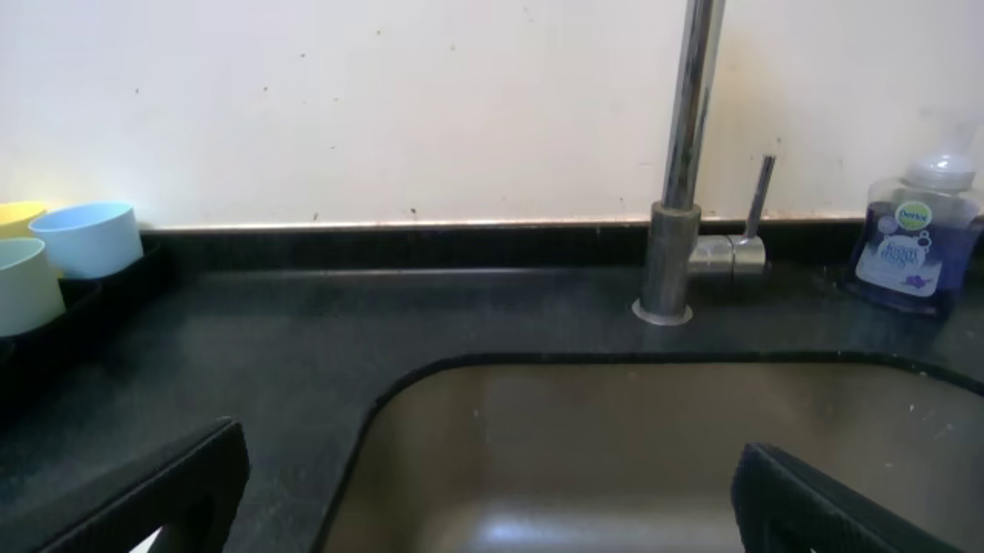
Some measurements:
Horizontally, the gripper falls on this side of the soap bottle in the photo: left
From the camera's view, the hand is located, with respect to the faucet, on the left.
